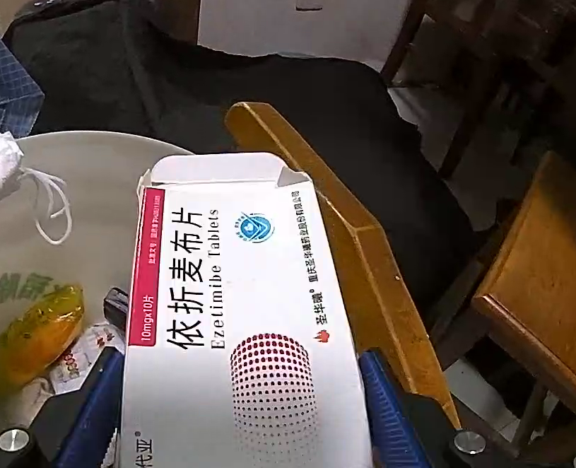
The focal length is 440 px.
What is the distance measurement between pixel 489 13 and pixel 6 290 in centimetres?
151.0

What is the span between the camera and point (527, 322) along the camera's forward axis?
0.344m

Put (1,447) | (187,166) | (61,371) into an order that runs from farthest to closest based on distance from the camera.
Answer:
1. (61,371)
2. (187,166)
3. (1,447)

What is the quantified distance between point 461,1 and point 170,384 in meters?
1.521

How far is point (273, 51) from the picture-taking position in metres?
1.191

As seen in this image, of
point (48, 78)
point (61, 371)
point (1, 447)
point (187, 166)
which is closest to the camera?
point (1, 447)

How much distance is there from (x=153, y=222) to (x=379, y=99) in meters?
1.051

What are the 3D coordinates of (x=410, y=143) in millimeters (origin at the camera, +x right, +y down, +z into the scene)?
(306, -223, 1032)

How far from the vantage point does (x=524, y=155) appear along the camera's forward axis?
1273 millimetres

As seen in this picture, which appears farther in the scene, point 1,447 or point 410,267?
point 410,267

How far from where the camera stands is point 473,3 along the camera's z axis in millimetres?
1244

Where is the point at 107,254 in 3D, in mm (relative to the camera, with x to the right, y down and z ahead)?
(-141, 16, 323)

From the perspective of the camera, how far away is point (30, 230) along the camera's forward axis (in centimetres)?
27.6

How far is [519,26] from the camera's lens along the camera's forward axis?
1.166 m

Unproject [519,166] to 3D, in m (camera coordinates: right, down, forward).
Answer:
(0.777, -0.225, 1.299)

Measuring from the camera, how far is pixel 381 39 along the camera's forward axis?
130.4 cm

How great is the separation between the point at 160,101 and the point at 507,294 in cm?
65.3

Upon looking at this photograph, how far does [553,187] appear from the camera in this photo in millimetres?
489

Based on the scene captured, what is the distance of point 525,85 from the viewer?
1.189 metres

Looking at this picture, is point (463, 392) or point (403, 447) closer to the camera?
point (403, 447)

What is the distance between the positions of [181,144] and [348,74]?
1.853ft

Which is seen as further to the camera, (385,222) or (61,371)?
(385,222)

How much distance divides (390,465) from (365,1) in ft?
4.377
